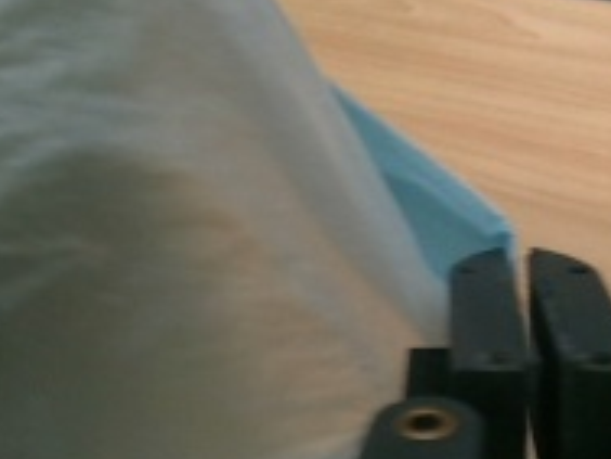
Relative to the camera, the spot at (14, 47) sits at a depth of 0.135 m.
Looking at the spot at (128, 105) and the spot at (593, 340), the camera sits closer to the spot at (593, 340).
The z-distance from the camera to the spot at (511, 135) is 0.321 m.
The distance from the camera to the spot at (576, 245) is 0.266 m.
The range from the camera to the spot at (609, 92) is 0.325 m.
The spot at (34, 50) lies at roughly 0.135 m from the camera.
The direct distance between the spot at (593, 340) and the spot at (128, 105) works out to 0.097 m.
